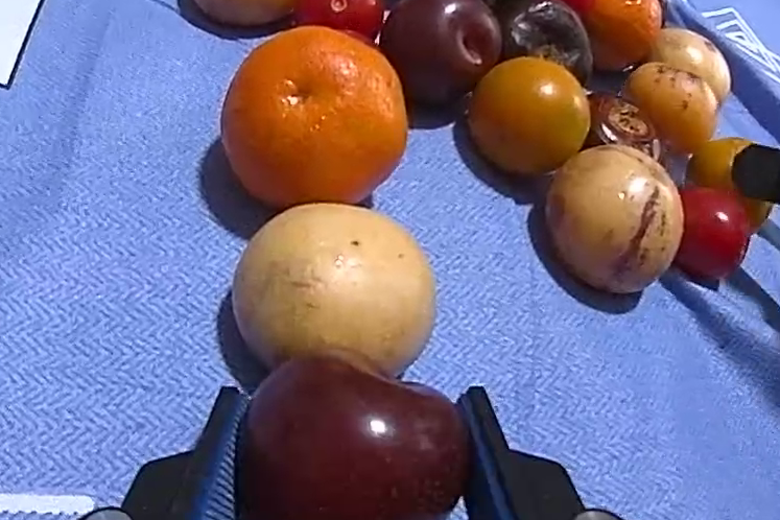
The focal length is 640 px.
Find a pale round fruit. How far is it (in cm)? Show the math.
Pixel: (334, 287)
Endpoints: (233, 280), (435, 296)
Size in pixels = sqrt((435 - 233)^2 + (296 - 280)^2) = 203 px
True size: about 4.3 cm
Depth = focal length * true size / size in pixels = 640 * 4.3 / 203 = 13.6 cm
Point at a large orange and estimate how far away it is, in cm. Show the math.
Pixel: (313, 115)
Endpoints: (221, 125), (405, 107)
Size in pixels = sqrt((405 - 221)^2 + (125 - 107)^2) = 185 px
True size: about 4.5 cm
Depth = focal length * true size / size in pixels = 640 * 4.5 / 185 = 15.6 cm
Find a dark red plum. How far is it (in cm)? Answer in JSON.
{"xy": [355, 475], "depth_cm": 9.3}
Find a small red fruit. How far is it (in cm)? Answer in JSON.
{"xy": [710, 230], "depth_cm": 18.5}
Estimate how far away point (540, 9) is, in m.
0.207
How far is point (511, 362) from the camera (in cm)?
15.9
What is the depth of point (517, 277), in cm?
17.7
